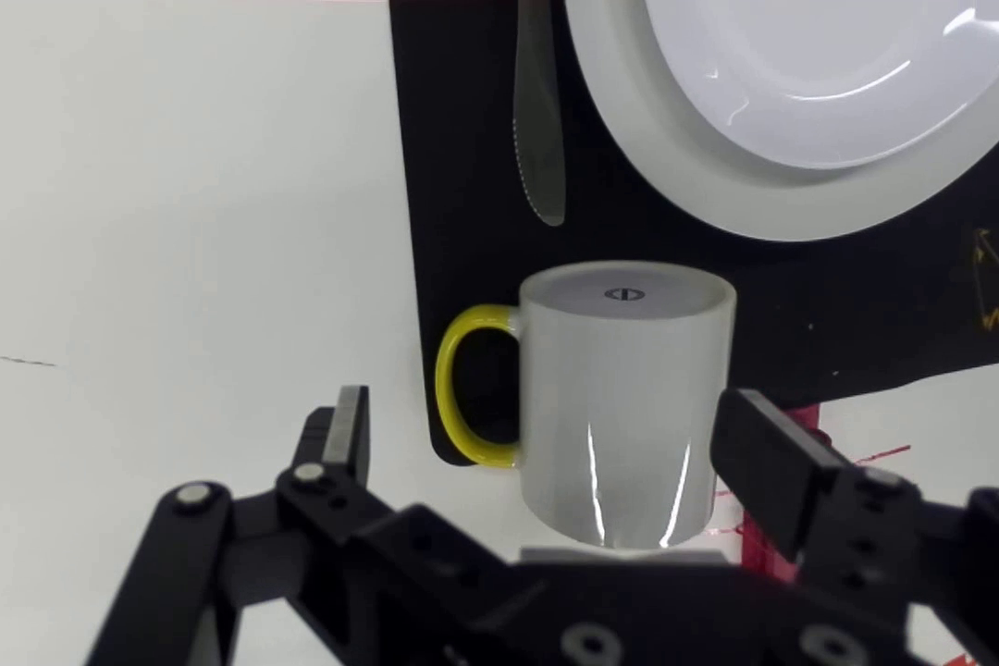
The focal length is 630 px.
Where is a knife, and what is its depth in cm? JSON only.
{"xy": [537, 132], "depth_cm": 26.7}
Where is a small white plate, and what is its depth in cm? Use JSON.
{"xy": [825, 80], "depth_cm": 26.4}
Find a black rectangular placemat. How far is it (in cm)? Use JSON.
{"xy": [870, 308], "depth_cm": 32.8}
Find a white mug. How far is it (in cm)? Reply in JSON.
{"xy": [620, 325], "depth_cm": 22.3}
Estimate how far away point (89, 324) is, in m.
0.26
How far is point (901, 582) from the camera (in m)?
0.09
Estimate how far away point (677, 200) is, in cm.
26.1
